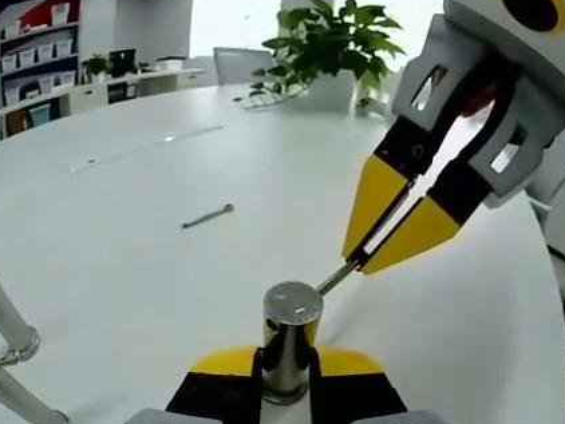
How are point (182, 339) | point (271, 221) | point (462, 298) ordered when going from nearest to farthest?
1. point (182, 339)
2. point (462, 298)
3. point (271, 221)

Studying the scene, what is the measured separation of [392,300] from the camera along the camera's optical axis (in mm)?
175

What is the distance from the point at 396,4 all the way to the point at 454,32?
2671mm

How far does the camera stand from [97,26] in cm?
334.7

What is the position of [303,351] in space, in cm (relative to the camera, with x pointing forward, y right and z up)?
(9.1, 0.7, -4.9)

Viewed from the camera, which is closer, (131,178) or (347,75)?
(131,178)

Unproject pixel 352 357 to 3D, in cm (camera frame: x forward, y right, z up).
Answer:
(9.2, 2.6, -5.3)

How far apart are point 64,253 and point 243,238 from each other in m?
0.153

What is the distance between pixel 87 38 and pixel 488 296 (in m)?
5.625

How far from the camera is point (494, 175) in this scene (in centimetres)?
10.1

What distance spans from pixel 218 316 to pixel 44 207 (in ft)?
0.822

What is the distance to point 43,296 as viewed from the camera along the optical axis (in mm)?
140

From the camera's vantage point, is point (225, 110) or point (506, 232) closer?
point (506, 232)

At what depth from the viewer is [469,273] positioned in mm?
202

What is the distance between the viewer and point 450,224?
0.113 meters

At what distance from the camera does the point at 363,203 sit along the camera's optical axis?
13.6 centimetres

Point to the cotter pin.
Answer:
(331,278)

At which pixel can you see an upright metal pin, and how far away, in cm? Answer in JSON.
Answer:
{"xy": [288, 327], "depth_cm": 8.3}

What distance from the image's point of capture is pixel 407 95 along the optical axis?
11.9cm
